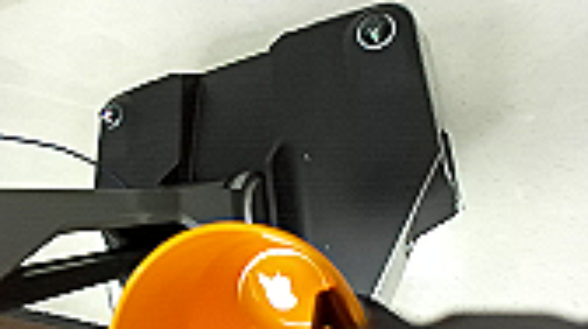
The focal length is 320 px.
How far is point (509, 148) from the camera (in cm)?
54.1
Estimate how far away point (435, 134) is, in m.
0.40
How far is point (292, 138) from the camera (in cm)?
47.0
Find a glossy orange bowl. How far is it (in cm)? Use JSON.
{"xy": [236, 281], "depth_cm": 16.8}
